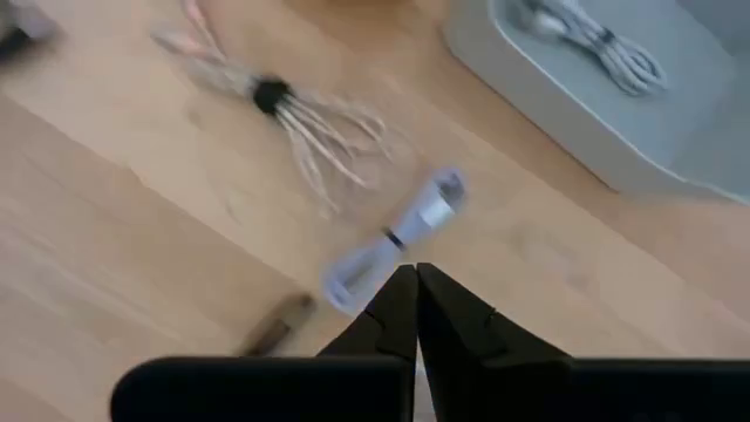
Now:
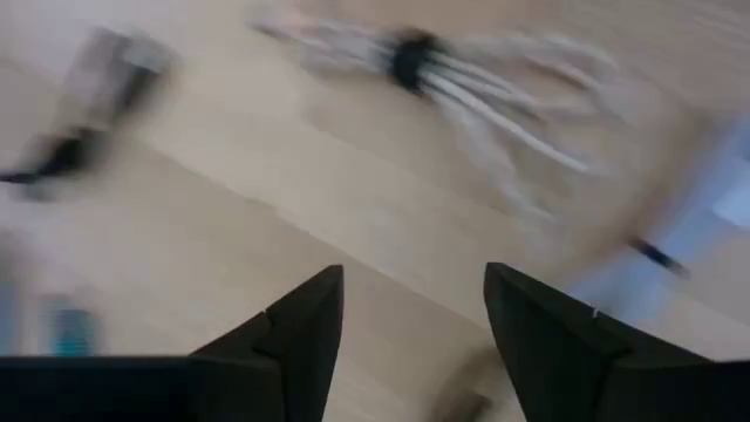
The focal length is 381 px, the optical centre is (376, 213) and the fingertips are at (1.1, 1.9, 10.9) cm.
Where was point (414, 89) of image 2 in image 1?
[270, 115]
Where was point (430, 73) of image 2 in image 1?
[280, 106]
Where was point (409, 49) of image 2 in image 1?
[269, 87]
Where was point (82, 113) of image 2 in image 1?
out of view
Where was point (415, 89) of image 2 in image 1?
[271, 115]
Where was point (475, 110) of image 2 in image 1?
[306, 137]
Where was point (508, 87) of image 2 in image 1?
[329, 127]
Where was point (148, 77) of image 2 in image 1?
[25, 41]
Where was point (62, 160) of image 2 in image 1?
out of view
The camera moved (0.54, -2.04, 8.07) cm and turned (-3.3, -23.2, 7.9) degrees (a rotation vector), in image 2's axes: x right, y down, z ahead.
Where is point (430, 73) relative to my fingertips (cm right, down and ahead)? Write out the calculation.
Match in image 1: (280, 106)
Lens distortion: small
Corrected for the turn = (280, 106) rotated by (3.3, 23.2, -7.9) degrees = (421, 88)
Parallax in y = 88 - 73 = 15 px
Pixels from centre = 88 - 213 = -125 px
Depth = (focal length * move down - pixels from centre * move ahead) / parallax = (381 * (-2.04) - (-125) * 8.07) / 15 = (-777.24 - (-1008.75)) / 15 = 231.51 / 15 = 15.4 cm
Right of the camera = (x - centre x) * depth / focal length = (430 - 376) * 15.4 / 381 = 2.2 cm
Down from the camera = (y - centre y) * depth / focal length = (73 - 213) * 15.4 / 381 = -5.7 cm
From the fingertips = (right, down, depth) - fingertips = (2.2, -5.7, 15.4) - (1.1, 1.9, 10.9) = (1.1, -7.6, 4.5) cm
Between the fingers? no
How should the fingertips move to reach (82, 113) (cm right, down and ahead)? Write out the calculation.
Match in image 1: out of view, so can't triangulate
Depth ~ 22.2 cm
Right of the camera ~ -17.4 cm
Down from the camera ~ -5.9 cm
From the fingertips = (right, down, depth) - fingertips = (-17.4, -5.9, 22.2) - (1.1, 1.9, 10.9) = (-18.5, -7.8, 11.3) cm
Between the fingers? no
